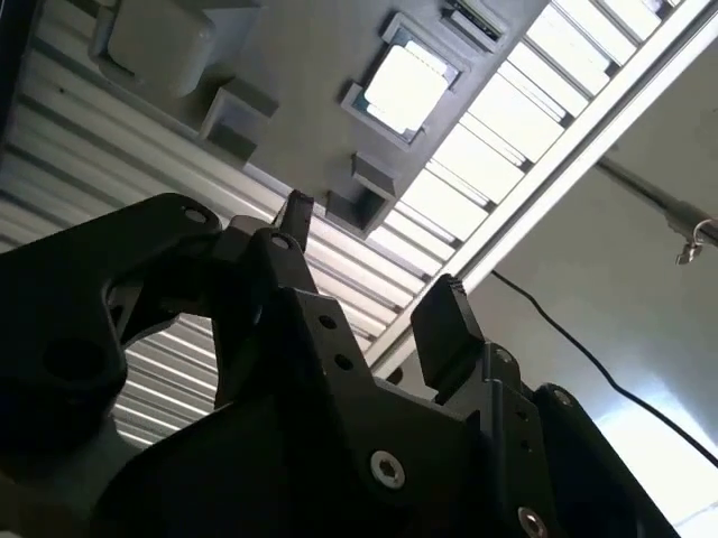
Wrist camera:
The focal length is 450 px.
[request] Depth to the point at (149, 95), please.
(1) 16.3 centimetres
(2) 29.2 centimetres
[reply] (2) 29.2 centimetres
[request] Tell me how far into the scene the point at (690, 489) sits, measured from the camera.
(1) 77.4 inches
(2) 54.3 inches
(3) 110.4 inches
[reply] (1) 77.4 inches
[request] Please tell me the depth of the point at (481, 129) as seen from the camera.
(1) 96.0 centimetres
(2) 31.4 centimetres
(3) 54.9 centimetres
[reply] (2) 31.4 centimetres
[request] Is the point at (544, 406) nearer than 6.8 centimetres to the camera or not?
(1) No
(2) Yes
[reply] (1) No
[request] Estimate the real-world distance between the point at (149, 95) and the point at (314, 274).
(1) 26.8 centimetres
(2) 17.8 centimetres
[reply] (2) 17.8 centimetres
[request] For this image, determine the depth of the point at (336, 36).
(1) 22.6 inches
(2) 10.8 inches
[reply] (2) 10.8 inches
